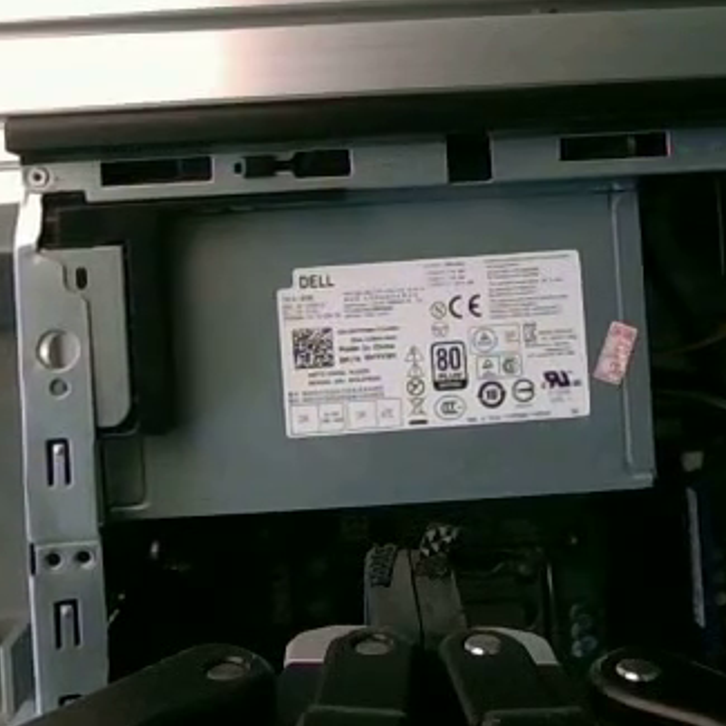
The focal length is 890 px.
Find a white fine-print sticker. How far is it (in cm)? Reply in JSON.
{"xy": [474, 340], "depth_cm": 22.4}
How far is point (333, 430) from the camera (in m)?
0.223
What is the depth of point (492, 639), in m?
0.106
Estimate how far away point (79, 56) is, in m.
0.383
